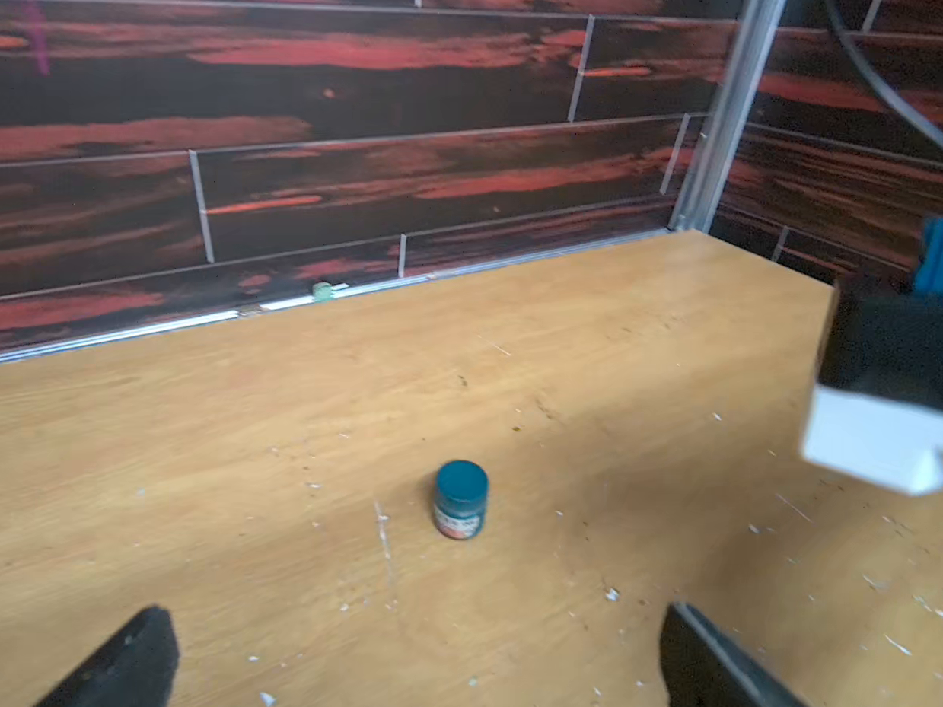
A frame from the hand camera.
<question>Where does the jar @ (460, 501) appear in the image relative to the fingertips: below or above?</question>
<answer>Above.</answer>
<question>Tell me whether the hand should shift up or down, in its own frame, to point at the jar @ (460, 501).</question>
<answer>Down.</answer>
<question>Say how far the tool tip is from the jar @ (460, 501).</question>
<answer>0.209 m.</answer>
